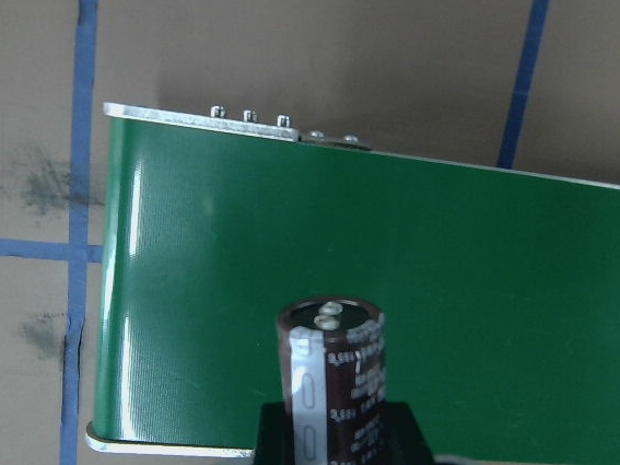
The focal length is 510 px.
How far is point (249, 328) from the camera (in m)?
0.237
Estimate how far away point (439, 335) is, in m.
0.248
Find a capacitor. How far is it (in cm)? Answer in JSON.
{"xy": [330, 336], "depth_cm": 13.0}
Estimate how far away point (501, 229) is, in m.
0.240
